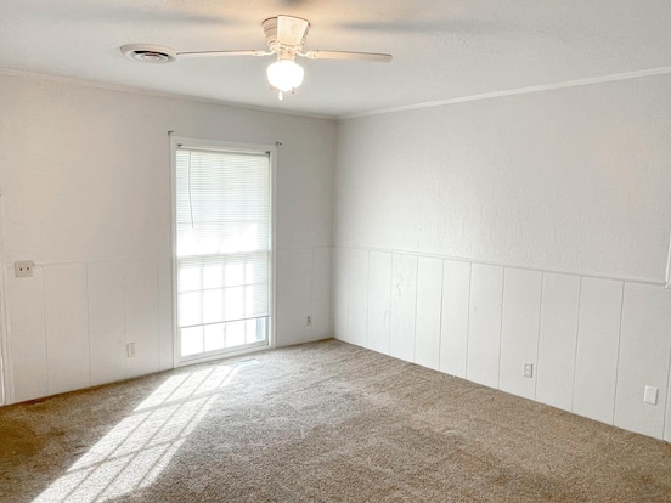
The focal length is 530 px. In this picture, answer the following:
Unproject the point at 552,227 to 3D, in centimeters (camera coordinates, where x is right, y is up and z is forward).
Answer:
(167, 18, 410)

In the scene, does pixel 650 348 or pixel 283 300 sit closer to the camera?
pixel 650 348

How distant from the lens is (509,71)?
3.65 m

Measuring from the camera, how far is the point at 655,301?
3.56 metres

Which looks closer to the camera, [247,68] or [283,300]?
[247,68]

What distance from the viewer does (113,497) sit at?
2.73 metres

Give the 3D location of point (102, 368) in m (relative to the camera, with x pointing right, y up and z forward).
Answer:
(-1.97, -0.99, 4.37)

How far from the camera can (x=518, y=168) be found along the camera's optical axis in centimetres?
430

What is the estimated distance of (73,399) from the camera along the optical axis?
404 cm

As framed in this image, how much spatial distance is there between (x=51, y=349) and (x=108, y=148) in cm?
167

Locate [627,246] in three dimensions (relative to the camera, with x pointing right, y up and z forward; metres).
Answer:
(2.03, 0.04, 3.70)

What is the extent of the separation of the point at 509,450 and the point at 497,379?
1154 millimetres

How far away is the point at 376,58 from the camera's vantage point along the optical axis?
2.63 metres

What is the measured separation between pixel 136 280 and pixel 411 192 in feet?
8.73

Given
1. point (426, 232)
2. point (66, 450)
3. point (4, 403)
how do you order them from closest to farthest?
point (66, 450) < point (4, 403) < point (426, 232)

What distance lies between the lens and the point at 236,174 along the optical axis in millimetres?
5105

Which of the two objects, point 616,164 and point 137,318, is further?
point 137,318

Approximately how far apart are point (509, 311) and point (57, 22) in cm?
374

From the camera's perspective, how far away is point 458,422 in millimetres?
3824

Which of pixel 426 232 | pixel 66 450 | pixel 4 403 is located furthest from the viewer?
pixel 426 232

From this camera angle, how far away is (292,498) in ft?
9.06

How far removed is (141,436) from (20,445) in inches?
28.9

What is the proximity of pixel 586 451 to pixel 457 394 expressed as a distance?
116cm
